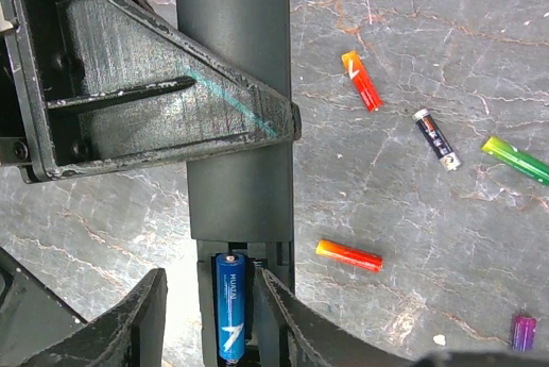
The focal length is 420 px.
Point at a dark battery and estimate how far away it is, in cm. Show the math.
Position in the image: (444, 152)
Edge pixels: (418, 112), (455, 169)
Size in the image = sqrt((455 - 418)^2 + (169 - 112)^2) = 68 px
True size: about 4.3 cm
Distance from the camera = focal length * true size / size in the image = 420 * 4.3 / 68 = 26.6 cm
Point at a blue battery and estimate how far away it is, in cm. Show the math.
Position in the image: (229, 264)
Edge pixels: (217, 309), (244, 309)
Size in the image = 244 - 217 = 27 px
True size: about 1.0 cm
Distance from the camera = focal length * true size / size in the image = 420 * 1.0 / 27 = 15.6 cm
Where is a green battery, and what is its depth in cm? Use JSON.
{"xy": [496, 147], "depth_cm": 24.8}
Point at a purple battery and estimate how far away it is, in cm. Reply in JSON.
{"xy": [525, 326], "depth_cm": 24.2}
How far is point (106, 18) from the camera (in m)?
0.139
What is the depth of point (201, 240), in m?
0.156
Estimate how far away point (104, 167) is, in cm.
13.7
